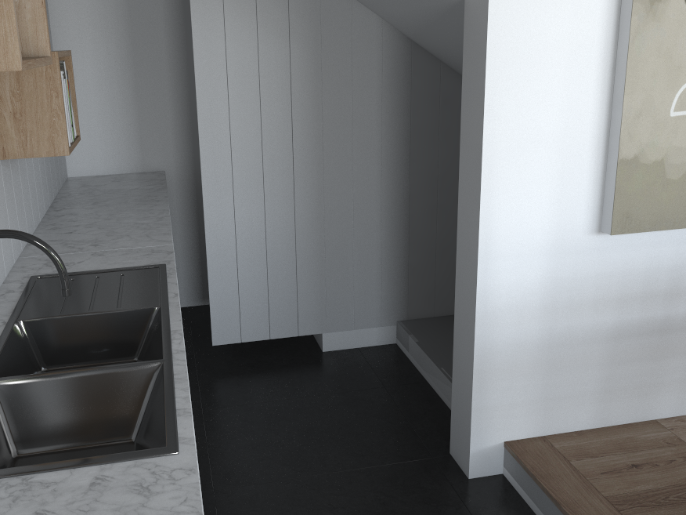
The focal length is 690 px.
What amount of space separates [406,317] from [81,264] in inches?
76.7

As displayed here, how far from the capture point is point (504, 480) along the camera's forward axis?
272 centimetres

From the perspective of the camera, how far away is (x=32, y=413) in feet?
5.19

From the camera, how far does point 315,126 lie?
339 cm

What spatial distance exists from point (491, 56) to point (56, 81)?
1.42m

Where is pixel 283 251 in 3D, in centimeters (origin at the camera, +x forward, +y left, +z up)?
(353, 30, 3)

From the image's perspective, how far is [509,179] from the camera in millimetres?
2393

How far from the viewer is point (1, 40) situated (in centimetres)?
131

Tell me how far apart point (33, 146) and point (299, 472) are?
1.57 m

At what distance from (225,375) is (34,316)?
5.41 feet

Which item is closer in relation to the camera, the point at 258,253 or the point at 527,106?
the point at 527,106

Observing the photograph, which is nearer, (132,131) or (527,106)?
(527,106)

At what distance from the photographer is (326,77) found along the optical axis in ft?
10.9

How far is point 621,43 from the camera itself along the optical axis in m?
2.33

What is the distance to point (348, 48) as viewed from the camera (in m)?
3.32

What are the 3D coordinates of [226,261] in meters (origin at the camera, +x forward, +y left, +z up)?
(3.47, 0.59, -0.02)

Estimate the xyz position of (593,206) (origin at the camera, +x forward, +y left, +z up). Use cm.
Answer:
(251, -88, 18)

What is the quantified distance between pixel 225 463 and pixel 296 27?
1.97m

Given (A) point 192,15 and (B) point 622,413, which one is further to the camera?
(A) point 192,15

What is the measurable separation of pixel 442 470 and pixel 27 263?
176 cm

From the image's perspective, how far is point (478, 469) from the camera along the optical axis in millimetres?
2720

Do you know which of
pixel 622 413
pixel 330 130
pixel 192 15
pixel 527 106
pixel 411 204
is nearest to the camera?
pixel 527 106

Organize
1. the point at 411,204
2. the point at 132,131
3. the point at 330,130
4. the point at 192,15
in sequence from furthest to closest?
the point at 132,131 → the point at 411,204 → the point at 330,130 → the point at 192,15
